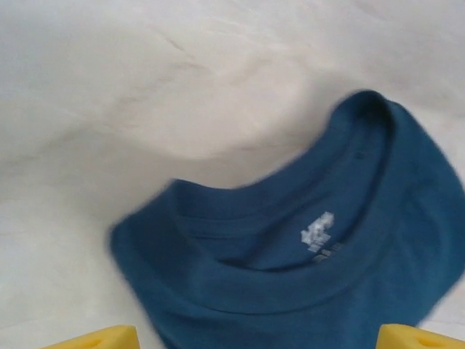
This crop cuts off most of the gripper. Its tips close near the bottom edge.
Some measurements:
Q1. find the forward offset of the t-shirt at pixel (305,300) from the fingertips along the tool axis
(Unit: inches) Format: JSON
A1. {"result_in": 3.2}

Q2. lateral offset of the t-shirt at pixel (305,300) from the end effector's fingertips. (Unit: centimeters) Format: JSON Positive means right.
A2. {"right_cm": 2.7}

